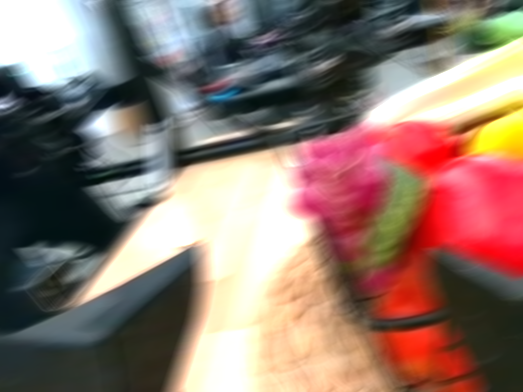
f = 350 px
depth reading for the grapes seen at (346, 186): 18 centimetres.
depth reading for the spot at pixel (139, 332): 7 centimetres.
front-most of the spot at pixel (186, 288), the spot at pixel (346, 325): The spot at pixel (186, 288).
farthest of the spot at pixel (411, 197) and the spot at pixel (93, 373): The spot at pixel (411, 197).
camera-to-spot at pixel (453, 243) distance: 14 centimetres.
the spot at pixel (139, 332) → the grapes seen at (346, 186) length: 13 centimetres.
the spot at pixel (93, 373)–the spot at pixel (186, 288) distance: 4 centimetres.
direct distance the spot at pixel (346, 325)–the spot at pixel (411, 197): 17 centimetres.
